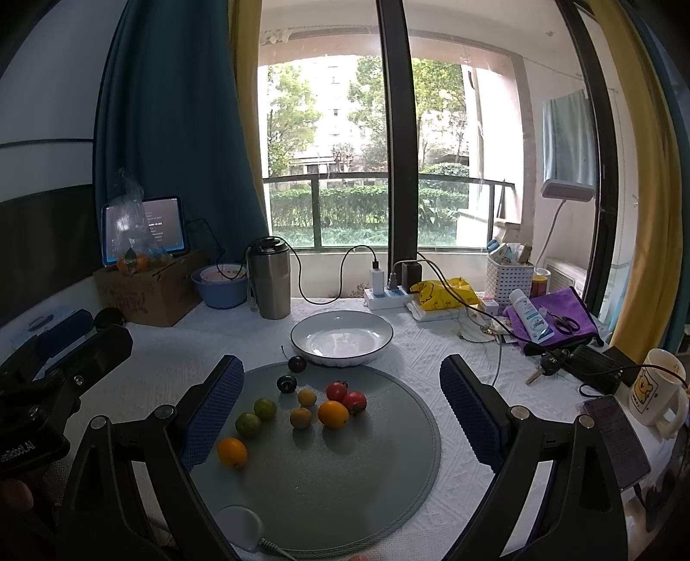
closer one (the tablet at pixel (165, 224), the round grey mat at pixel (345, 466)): the round grey mat
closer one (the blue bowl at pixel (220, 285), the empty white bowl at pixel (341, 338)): the empty white bowl
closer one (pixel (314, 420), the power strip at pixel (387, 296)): pixel (314, 420)
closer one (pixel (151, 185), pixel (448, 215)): pixel (151, 185)
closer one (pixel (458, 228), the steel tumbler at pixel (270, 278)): the steel tumbler at pixel (270, 278)
